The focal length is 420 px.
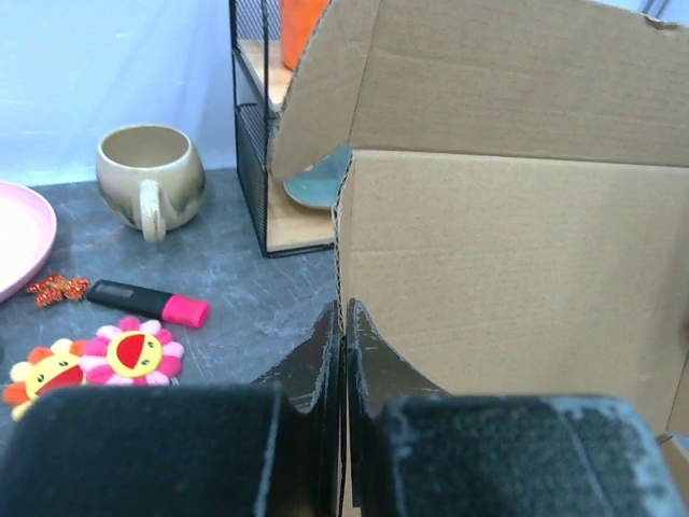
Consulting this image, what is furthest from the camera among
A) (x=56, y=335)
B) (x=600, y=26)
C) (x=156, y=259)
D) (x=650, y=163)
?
(x=156, y=259)

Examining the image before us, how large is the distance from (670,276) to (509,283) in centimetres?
11.6

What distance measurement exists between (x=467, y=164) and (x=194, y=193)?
1.069 feet

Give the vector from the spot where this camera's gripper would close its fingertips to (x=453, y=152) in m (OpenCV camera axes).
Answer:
(0.044, -0.062, 0.022)

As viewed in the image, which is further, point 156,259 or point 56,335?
point 156,259

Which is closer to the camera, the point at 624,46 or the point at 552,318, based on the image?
the point at 624,46

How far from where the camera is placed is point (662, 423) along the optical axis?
0.284m

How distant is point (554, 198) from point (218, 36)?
0.428 meters

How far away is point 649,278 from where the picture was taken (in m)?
0.235

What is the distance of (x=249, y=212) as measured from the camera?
1.600 feet

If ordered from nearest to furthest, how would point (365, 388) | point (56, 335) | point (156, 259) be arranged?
point (365, 388) → point (56, 335) → point (156, 259)

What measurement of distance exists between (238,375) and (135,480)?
335mm

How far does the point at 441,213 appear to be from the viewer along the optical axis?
17.6cm

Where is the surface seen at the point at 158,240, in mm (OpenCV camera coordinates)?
(-177, -18, 388)

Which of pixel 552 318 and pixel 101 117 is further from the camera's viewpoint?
pixel 101 117

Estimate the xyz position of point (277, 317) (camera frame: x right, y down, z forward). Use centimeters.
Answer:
(-6.8, 5.3, 39.3)

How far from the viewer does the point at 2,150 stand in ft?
1.517

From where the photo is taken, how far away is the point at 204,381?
0.337 m

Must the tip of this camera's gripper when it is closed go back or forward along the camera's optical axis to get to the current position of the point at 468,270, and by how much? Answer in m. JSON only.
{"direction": "forward", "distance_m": 0.040}

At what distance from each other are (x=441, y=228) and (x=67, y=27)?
1.477 ft

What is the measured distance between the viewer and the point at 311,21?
35.3 centimetres

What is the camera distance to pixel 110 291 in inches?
14.57

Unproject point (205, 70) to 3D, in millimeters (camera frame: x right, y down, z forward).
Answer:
(-169, -220, 488)

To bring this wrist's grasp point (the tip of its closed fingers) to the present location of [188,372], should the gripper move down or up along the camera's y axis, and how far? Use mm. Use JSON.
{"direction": "down", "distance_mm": 73}

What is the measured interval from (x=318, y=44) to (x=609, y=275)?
7.64 inches

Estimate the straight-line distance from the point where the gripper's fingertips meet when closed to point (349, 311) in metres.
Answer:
0.017

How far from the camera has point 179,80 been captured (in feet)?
1.585
